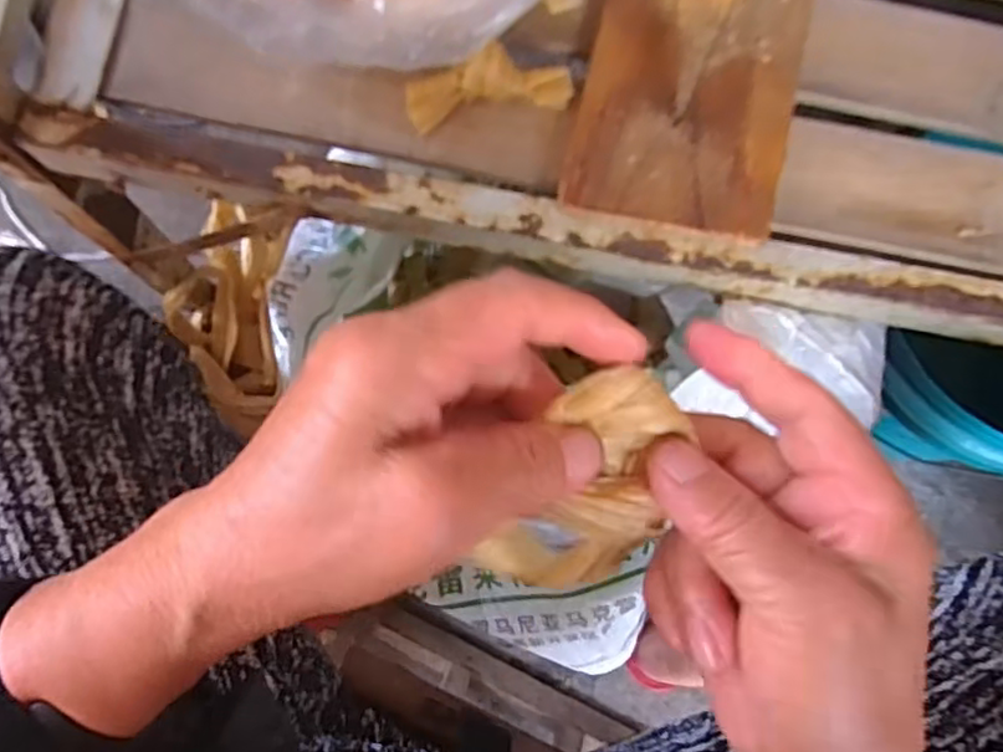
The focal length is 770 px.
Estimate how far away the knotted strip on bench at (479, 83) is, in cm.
37.4
